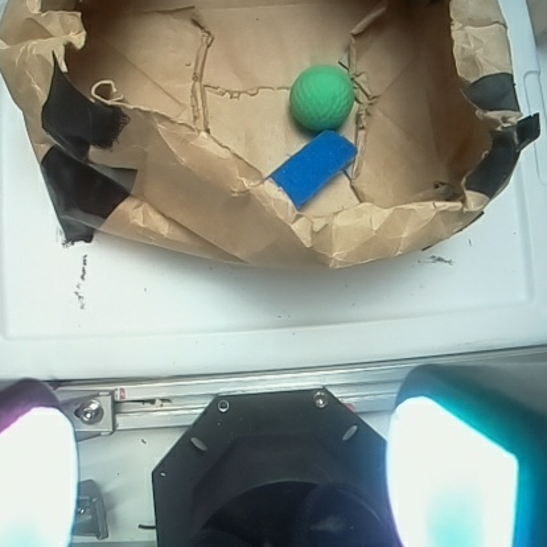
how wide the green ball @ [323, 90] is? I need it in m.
0.039 meters.

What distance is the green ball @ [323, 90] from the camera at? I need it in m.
0.263 meters.

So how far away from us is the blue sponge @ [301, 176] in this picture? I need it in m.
0.277 meters.

